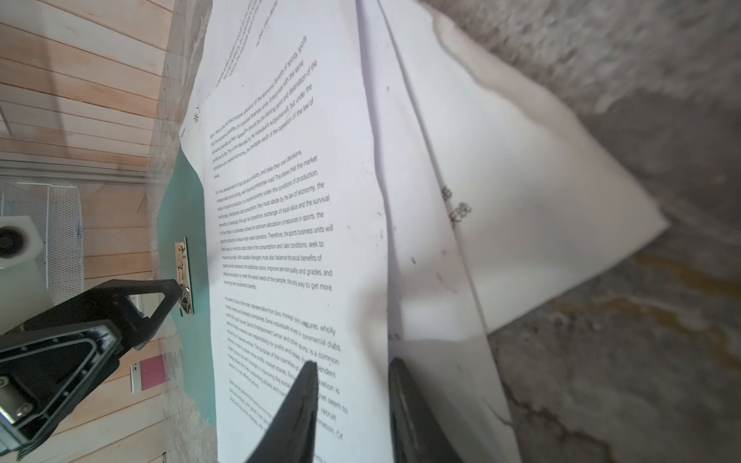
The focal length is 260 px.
[request] Tell me whether the hand should shift up or down, as the wrist camera sees it, to point at the sheet at (297, 216).
[a] up
[b] down
[reply] a
[request] Would the gripper still be short of the sheet at (297, 216) after advancing 5in in the direction it points?
[a] No
[b] Yes
[reply] a
[request] How far off is the metal clip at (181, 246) from whoever took this picture?
[a] 23.7in
[b] 5.2in
[c] 8.7in
[d] 14.3in
[reply] d
[request] sideways move needed to align with the sheet at (297, 216)?
[a] right by 1.1in
[b] left by 1.1in
[reply] b
[request] Tell me the sideways distance I'd have to cover to line up with the metal clip.
[a] left by 9.3in
[b] right by 9.3in
[reply] a
